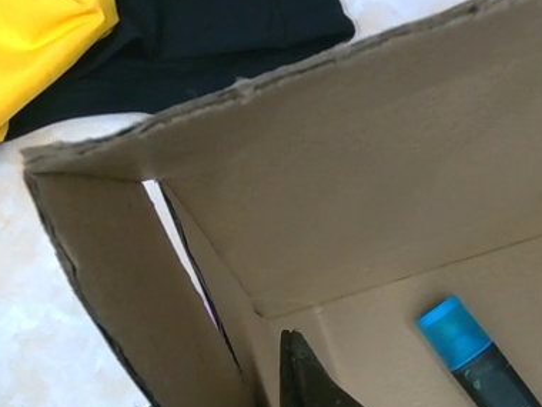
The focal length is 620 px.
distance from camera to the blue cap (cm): 32
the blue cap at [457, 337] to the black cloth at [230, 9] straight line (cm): 24
